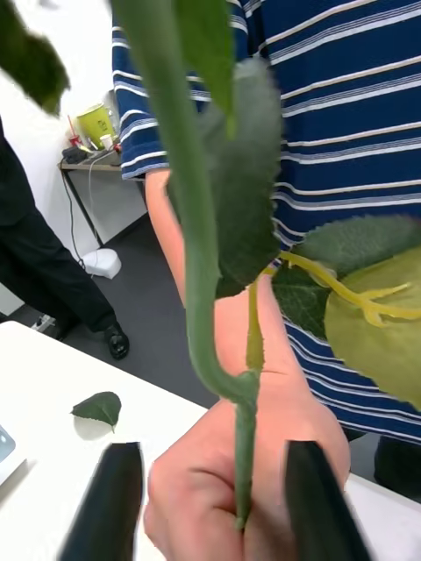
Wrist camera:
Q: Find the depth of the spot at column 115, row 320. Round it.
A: 1.7 meters
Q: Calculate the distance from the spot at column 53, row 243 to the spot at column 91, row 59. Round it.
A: 1.5 meters
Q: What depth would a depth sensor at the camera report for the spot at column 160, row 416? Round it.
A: 0.6 meters
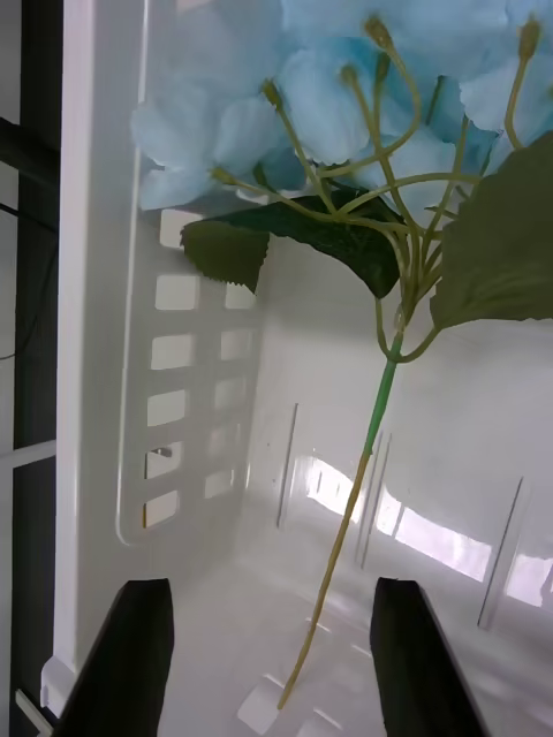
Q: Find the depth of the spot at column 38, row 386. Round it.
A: 1.5 meters
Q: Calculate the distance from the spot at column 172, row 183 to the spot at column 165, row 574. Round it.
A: 0.2 meters
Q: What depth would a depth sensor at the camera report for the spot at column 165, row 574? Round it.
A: 0.2 meters
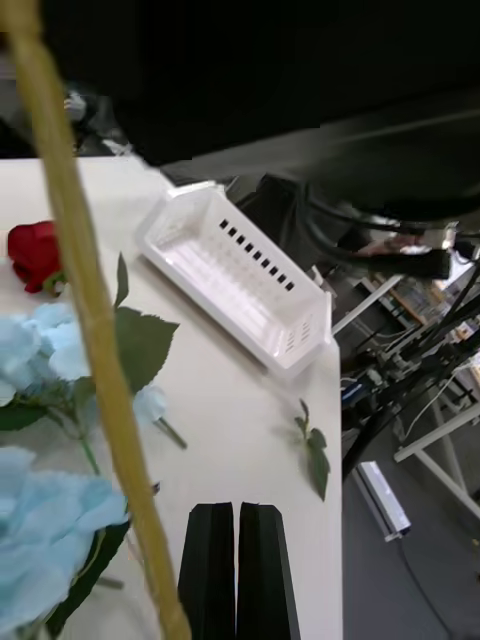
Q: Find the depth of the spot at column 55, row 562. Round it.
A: 0.2 meters
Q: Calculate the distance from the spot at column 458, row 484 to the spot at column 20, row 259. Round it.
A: 3.2 meters
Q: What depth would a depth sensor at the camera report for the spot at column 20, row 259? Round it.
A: 0.4 meters
